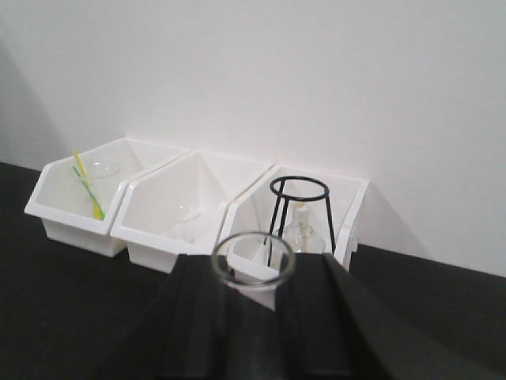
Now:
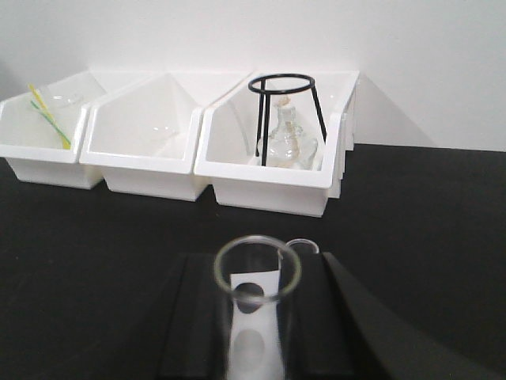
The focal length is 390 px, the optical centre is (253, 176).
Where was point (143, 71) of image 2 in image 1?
[175, 149]
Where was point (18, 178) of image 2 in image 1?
[47, 236]
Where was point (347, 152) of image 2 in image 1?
[352, 253]
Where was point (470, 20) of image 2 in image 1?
[470, 156]
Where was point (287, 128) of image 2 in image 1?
[299, 229]
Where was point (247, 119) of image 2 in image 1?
[264, 210]
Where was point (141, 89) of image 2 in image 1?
[173, 170]
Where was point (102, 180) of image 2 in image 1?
[124, 249]
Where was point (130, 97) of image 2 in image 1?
[163, 177]
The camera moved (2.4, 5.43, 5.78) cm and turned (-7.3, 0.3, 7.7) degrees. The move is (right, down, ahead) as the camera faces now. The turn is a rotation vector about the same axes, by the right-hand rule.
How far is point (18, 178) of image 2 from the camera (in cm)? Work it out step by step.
In image 1: (47, 236)
Lens distortion: small
Without the rotation = (47, 236) rotated by (7.3, -0.3, -7.7) degrees = (54, 213)
Parallax in x = 54 − 18 = 36 px
Pixels from centre = 54 − 253 = -199 px
Depth = (focal length × move right − pixels from centre × move ahead) ÷ parallax = (390 × 2.4 − (-199) × 5.78) ÷ 36 = (936 − (-1150.22)) ÷ 36 = 2086.22 ÷ 36 = 58.0 cm
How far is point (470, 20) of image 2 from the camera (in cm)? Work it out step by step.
In image 1: (470, 156)
Lens distortion: small
Without the rotation = (470, 156) rotated by (7.3, -0.3, -7.7) degrees = (463, 76)
Parallax in y = 76 − 20 = 56 px
Pixels from centre = 76 − 176 = -100 px
Depth = (focal length × move down − pixels from centre × move ahead) ÷ parallax = (390 × 5.43 − (-100) × 5.78) ÷ 56 = (2117.7 − (-578)) ÷ 56 = 2695.7 ÷ 56 = 48.1 cm
